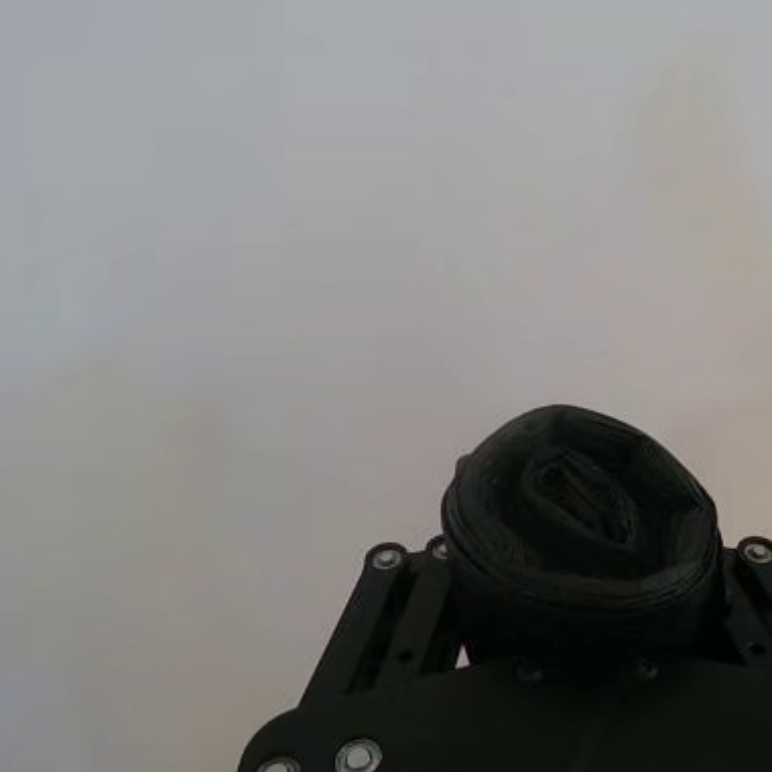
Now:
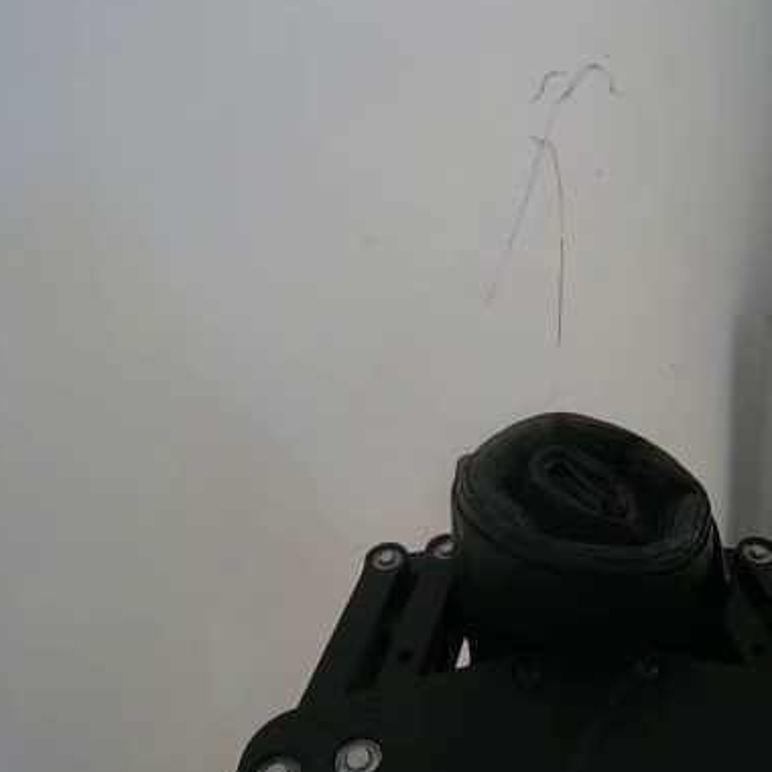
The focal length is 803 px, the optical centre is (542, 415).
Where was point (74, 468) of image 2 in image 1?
[476, 210]
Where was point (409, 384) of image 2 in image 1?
[697, 212]
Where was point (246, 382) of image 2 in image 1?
[581, 179]
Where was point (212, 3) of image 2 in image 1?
out of view
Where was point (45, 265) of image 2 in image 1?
[474, 73]
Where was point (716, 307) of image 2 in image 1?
out of view
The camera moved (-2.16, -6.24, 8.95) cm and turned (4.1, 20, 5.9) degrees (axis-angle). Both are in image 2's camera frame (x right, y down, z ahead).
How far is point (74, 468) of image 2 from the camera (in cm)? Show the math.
In image 1: (476, 210)
Lens distortion: small
Corrected for the turn = (476, 210) rotated by (-4.1, -20, -5.9) degrees = (156, 277)
Disparity in y = 277 − 468 = -191 px
Pixels from centre = 277 − 415 = -138 px
Depth = (focal length × move down − pixels from centre × move ahead) ÷ disparity = (803 × (-6.24) − (-138) × 8.95) ÷ (-191) = (-5010.72 − (-1235.1)) ÷ (-191) = -3775.62 ÷ (-191) = 19.8 cm
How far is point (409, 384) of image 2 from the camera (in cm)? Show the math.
In image 1: (697, 212)
Lens distortion: small
Corrected for the turn = (697, 212) rotated by (-4.1, -20, -5.9) degrees = (395, 273)
Disparity in y = 273 − 384 = -111 px
Pixels from centre = 273 − 415 = -142 px
Depth = (focal length × move down − pixels from centre × move ahead) ÷ disparity = (803 × (-6.24) − (-142) × 8.95) ÷ (-111) = (-5010.72 − (-1270.9)) ÷ (-111) = -3739.82 ÷ (-111) = 33.7 cm
